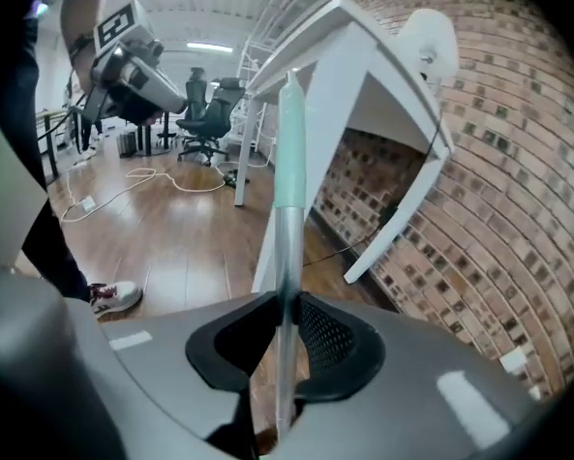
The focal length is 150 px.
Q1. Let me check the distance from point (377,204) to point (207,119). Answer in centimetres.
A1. It comes to 184 cm.

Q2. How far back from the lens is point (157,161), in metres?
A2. Point (157,161) sits about 1.26 m away.

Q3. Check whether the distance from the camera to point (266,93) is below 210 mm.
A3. no

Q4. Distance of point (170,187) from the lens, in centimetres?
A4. Somewhere near 96 cm.

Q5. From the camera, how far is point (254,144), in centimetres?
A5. 250 cm.

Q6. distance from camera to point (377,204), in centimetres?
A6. About 65 cm.

